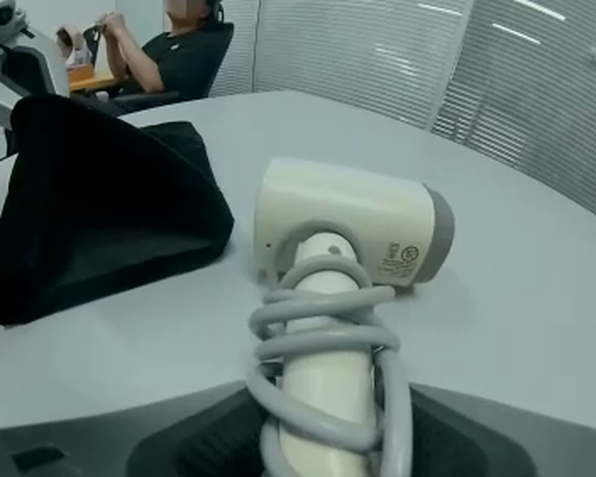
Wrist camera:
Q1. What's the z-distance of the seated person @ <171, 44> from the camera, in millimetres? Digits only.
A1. 825

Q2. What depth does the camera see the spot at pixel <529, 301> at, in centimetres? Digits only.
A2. 16.5

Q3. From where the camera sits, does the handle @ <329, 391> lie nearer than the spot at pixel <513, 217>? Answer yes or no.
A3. Yes

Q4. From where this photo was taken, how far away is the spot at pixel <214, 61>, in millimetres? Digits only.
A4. 895

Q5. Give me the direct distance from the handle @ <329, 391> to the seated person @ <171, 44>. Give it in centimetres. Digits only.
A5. 119.1

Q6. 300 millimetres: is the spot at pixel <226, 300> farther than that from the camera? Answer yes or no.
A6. No

